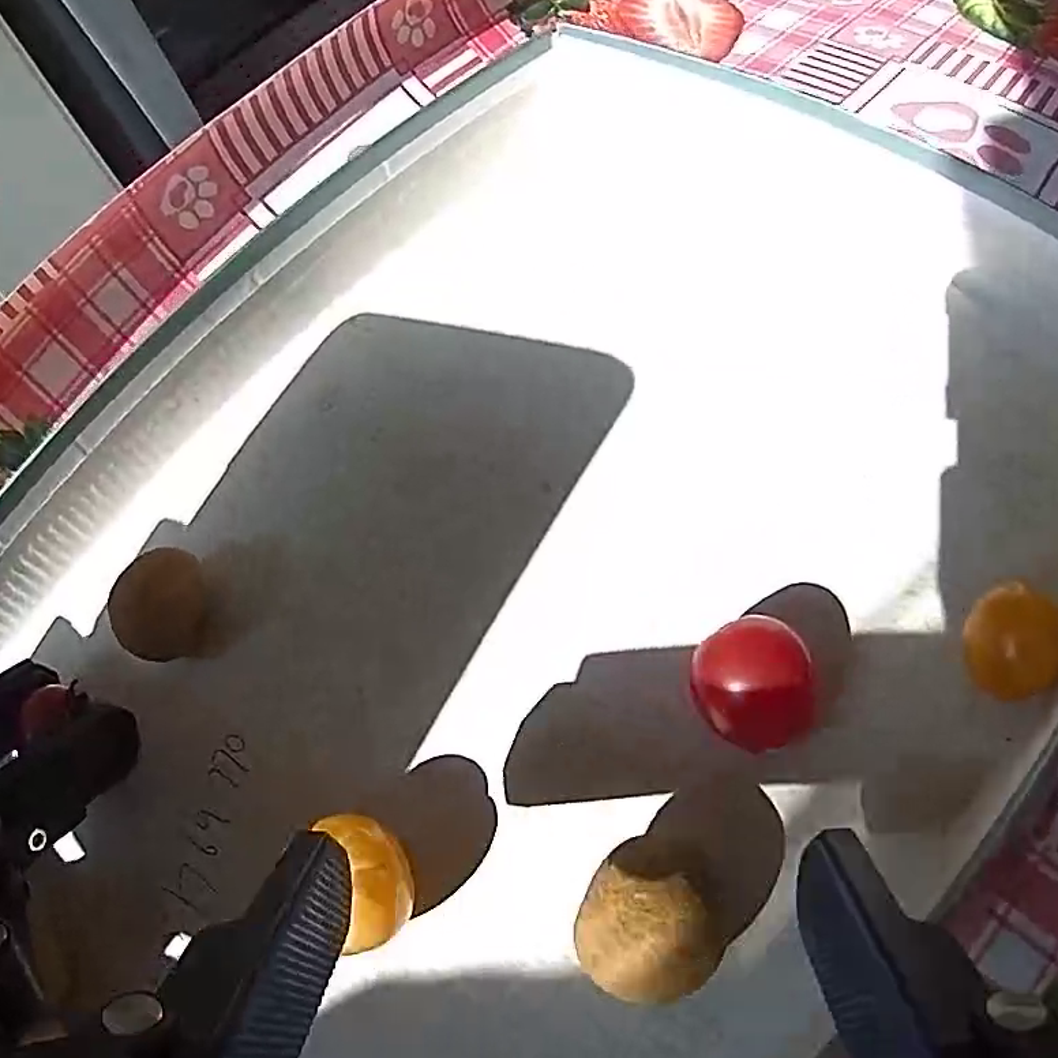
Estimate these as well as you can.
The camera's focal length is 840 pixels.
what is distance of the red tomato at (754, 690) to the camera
13.8 centimetres.
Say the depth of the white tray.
19.0 centimetres.
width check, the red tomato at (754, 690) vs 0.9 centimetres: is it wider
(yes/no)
Yes.
